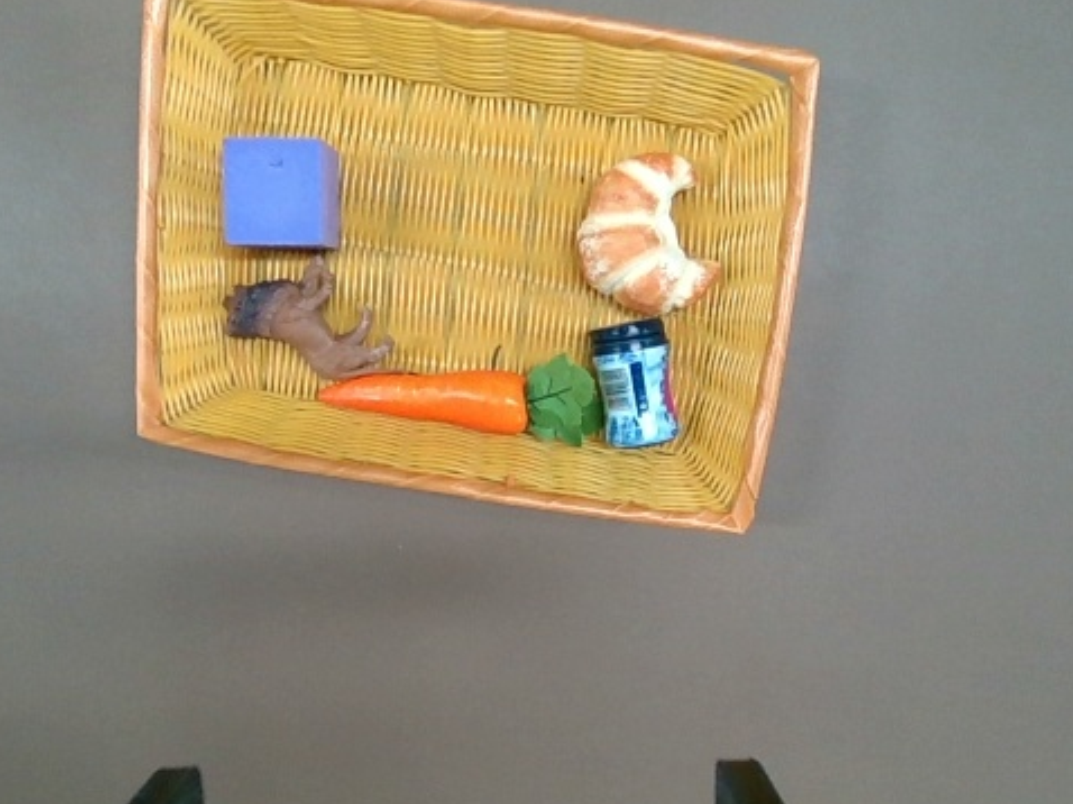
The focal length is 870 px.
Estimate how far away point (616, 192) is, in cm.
53.7
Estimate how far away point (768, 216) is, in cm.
53.3
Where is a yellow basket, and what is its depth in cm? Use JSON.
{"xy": [474, 117], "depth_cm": 56.7}
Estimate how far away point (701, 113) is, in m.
0.55
